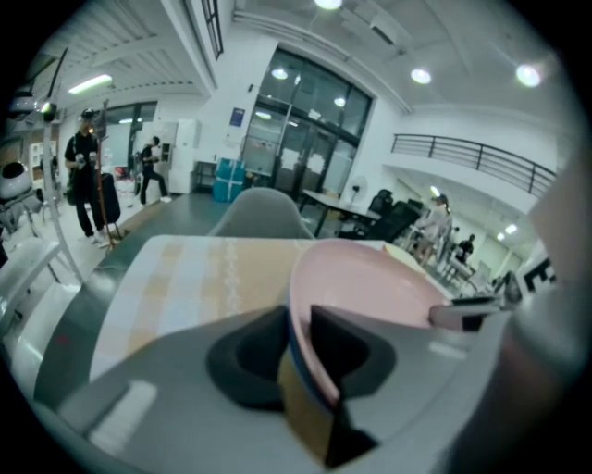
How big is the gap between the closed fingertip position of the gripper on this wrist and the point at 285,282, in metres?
0.088

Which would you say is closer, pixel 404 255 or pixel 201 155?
pixel 404 255

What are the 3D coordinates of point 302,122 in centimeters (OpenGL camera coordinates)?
(10.6, 321.8, -321.4)

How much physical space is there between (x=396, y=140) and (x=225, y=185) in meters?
5.858

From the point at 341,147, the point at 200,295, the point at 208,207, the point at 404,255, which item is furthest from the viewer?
the point at 341,147

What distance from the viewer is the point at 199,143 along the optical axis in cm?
244.6

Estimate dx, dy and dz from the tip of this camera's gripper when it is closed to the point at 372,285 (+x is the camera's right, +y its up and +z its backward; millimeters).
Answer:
(92, -11, -60)

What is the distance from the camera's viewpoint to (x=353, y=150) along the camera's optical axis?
4.134 meters

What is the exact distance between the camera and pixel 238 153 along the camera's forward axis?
9.472 feet

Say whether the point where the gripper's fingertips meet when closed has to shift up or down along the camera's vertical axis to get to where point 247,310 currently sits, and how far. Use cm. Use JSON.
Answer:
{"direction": "down", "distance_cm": 2.7}

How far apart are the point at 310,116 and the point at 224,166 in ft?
9.208

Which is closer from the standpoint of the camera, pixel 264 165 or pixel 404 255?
pixel 404 255

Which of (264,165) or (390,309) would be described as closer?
(390,309)

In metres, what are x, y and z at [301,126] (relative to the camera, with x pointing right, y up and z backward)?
(0.080, 3.122, -3.264)

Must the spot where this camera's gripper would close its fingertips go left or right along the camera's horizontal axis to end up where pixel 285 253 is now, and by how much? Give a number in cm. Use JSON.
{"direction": "left", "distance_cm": 3.2}

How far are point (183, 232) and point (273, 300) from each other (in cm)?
199.1

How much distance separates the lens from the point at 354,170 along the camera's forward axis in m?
4.169

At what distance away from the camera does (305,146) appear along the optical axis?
3591 mm

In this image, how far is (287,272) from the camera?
0.213 metres

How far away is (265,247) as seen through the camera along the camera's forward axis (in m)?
0.253

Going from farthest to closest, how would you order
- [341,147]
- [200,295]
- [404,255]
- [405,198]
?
[405,198]
[341,147]
[404,255]
[200,295]

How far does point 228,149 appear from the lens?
2.768 meters

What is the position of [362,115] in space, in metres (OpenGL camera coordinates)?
(2.198, 4.236, -3.602)

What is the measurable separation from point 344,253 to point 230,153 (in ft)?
12.272

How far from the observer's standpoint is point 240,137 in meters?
2.730

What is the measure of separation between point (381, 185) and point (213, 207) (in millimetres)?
5574

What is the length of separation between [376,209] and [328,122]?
3258mm
